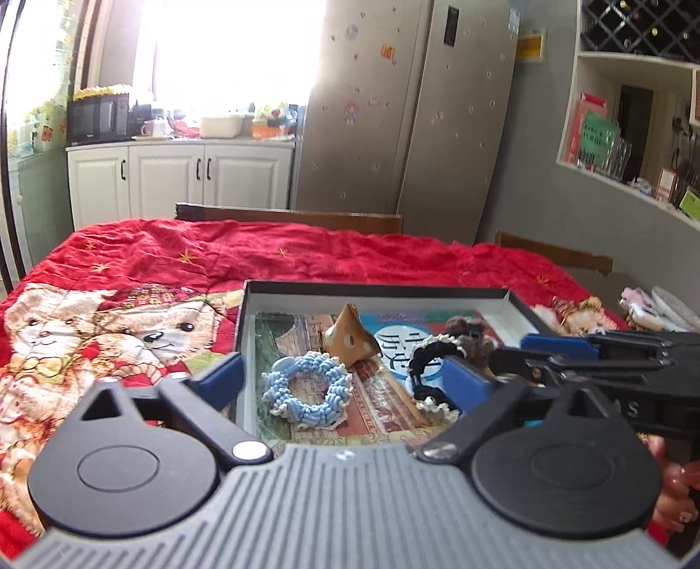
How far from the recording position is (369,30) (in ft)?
3.33

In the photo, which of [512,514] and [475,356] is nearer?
[512,514]

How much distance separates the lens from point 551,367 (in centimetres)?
15.1

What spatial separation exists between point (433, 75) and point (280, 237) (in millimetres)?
1135

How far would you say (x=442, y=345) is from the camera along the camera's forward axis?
0.833 feet

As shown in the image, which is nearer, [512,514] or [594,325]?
[512,514]

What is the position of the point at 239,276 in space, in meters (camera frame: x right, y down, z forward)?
(-0.133, -0.002, 0.388)

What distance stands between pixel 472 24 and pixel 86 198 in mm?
2197

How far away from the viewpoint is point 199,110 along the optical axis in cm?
163.8

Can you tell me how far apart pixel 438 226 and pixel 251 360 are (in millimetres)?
1369

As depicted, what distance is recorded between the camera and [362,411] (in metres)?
0.23

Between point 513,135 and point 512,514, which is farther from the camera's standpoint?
point 513,135

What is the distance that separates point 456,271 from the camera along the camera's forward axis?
50.4 cm

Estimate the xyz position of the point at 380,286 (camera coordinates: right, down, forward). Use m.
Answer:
(0.036, 0.008, 0.343)

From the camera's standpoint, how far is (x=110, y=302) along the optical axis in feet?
0.94

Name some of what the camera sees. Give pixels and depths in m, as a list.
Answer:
- box (376, 289): 0.343 m

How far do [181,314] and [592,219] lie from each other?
4.216ft

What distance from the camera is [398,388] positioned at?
0.26m
